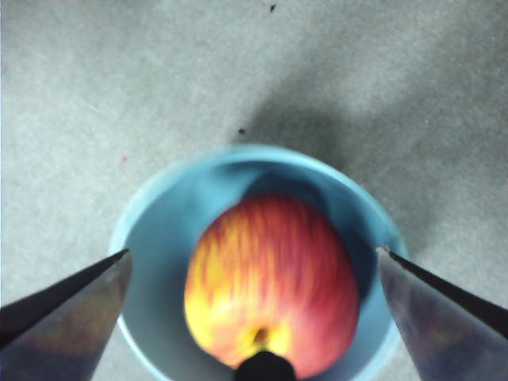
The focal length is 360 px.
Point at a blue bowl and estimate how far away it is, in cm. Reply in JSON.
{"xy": [161, 225], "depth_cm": 16.8}
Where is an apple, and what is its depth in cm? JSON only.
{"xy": [271, 285], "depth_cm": 13.3}
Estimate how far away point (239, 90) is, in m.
0.183
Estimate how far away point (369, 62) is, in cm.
17.2
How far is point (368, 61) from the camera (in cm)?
17.2
